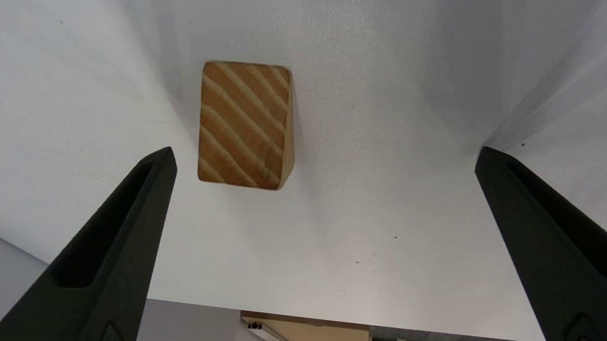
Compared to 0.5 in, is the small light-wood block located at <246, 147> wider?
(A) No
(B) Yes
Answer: B
